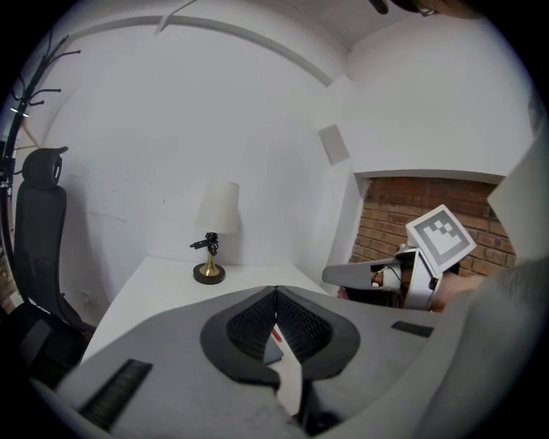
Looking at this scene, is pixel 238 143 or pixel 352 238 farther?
pixel 352 238

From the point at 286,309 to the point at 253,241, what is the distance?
0.599 m

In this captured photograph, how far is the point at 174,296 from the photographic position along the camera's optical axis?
1.024 feet

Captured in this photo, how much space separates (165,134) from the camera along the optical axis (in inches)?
16.04

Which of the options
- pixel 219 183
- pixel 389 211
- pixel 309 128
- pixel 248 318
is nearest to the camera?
pixel 248 318

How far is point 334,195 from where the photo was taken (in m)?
0.765

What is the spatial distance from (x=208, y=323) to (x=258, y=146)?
701 millimetres

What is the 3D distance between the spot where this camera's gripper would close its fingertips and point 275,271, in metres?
0.623

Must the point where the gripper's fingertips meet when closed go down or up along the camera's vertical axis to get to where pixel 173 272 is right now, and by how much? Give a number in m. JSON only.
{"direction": "down", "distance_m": 0.161}

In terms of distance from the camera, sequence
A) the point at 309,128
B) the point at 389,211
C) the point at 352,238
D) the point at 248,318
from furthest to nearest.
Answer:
1. the point at 352,238
2. the point at 309,128
3. the point at 389,211
4. the point at 248,318

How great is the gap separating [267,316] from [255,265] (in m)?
0.643

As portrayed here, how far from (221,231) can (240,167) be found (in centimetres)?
33.8

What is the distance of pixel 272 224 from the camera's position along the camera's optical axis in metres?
0.699

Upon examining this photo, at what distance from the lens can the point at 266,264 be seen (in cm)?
71.8

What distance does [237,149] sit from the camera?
56.2cm

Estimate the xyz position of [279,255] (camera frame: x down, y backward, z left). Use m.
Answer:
(0.211, -0.747, -0.024)

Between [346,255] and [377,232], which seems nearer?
[377,232]

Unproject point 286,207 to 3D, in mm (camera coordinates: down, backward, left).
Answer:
(-66, -724, -67)

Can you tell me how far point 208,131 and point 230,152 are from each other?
14.2 centimetres

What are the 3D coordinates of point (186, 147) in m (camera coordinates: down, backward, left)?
(-0.322, -0.462, 0.391)

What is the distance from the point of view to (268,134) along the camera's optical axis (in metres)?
0.611

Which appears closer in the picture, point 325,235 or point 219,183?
point 219,183

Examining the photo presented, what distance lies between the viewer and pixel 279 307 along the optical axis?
91 mm

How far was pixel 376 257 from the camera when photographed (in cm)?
63.5

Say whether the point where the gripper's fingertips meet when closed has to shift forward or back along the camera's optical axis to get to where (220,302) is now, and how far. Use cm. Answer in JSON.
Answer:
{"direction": "back", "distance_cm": 4.1}

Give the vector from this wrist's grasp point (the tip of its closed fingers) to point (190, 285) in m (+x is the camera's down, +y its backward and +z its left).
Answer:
(0.188, -0.279, 0.313)

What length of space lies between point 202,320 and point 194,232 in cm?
59.0
